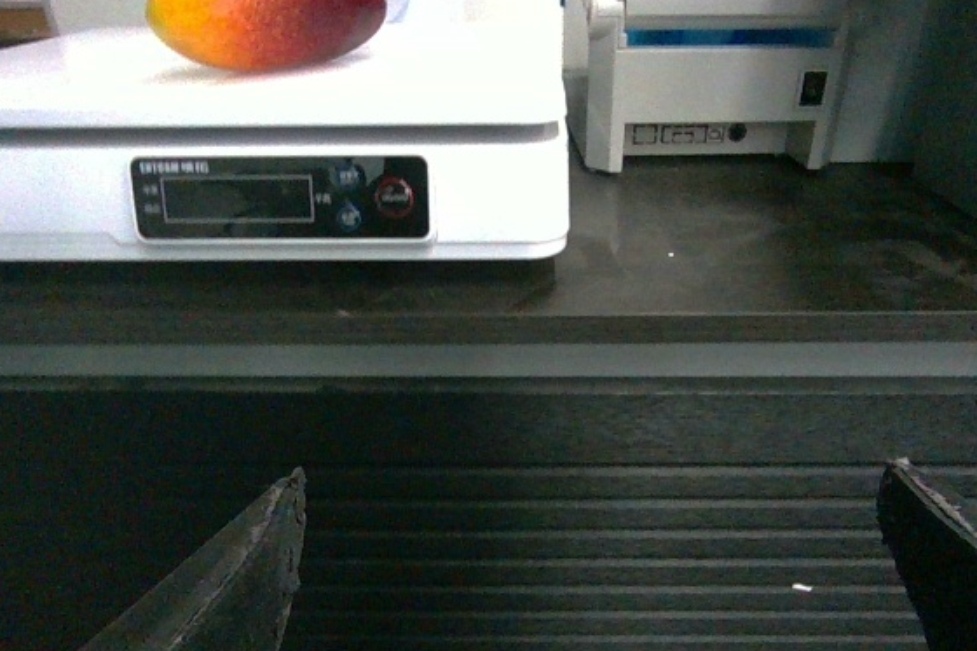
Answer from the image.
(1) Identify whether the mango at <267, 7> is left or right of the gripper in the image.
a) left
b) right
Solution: a)
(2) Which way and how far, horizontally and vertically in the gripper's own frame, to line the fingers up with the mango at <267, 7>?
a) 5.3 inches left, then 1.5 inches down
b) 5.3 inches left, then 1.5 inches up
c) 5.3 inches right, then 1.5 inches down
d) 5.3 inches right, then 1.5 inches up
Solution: b)
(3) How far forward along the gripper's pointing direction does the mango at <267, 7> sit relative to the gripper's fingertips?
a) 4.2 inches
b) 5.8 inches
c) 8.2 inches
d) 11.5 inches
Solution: d)
